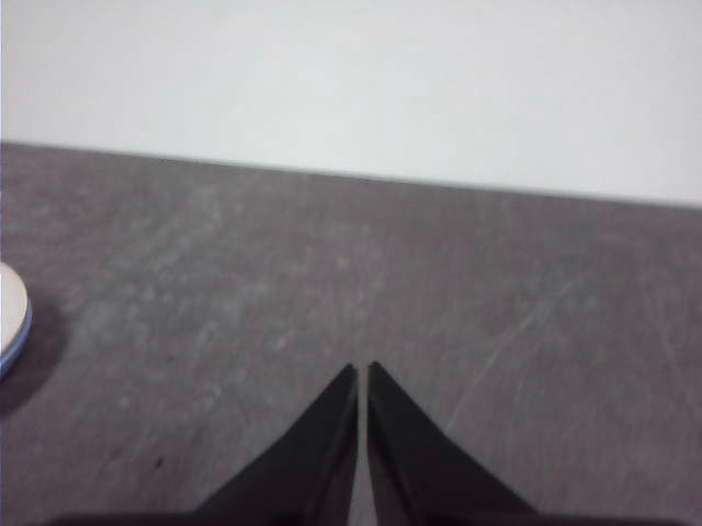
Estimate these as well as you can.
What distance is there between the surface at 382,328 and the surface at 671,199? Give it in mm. 552 millimetres.
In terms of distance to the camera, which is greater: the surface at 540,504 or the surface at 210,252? The surface at 210,252.
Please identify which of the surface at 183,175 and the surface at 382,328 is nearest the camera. The surface at 382,328.
